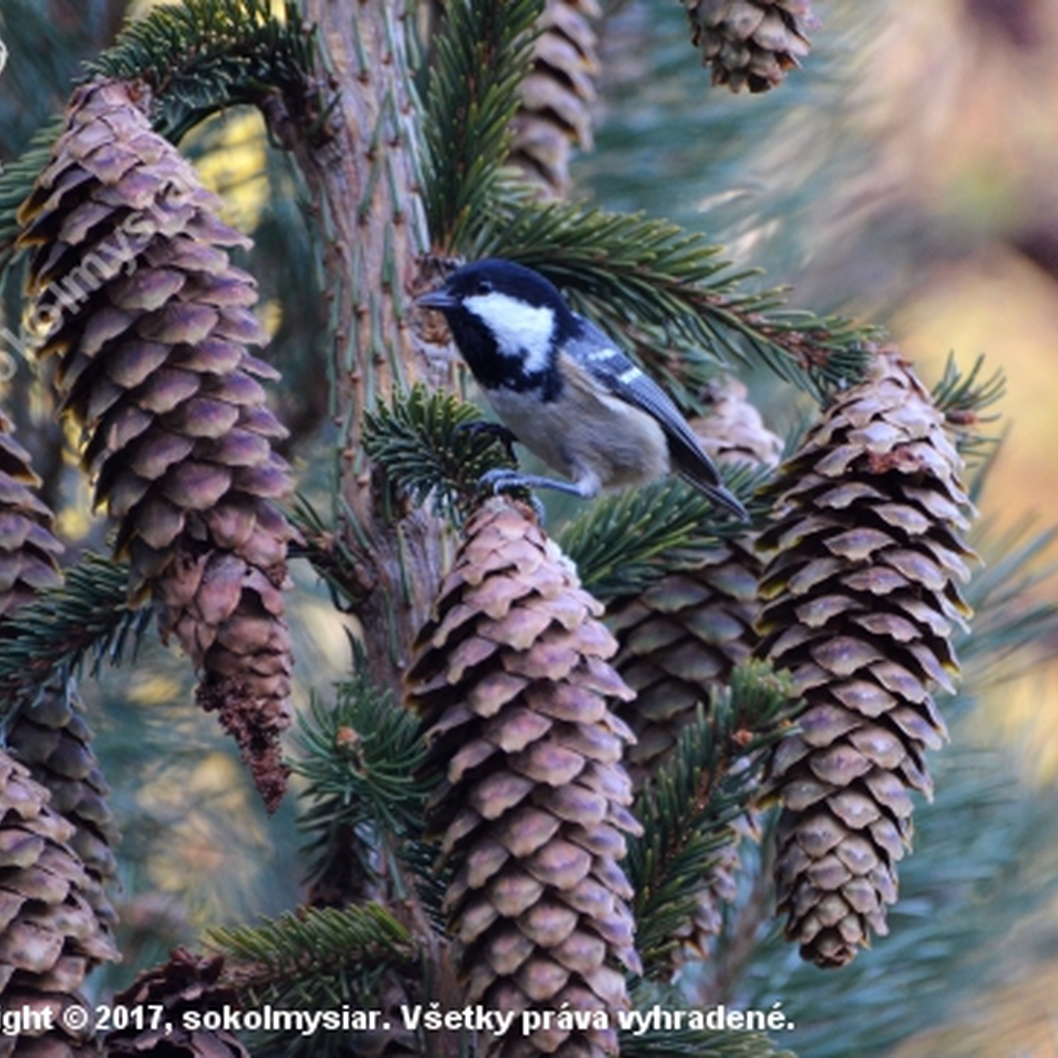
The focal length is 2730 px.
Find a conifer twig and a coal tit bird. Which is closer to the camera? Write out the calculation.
Conifer twig: at (53, 637), depth ≈ 57.4 cm
Coal tit bird: at (568, 388), depth ≈ 76.5 cm
Comparison: 57.4 < 76.5
Answer: conifer twig
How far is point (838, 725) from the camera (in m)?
0.582
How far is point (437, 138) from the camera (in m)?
0.616
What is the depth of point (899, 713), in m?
0.587
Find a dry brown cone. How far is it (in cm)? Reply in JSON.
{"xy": [172, 402], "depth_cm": 54.5}
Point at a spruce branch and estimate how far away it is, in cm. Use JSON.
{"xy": [675, 295], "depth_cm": 62.8}
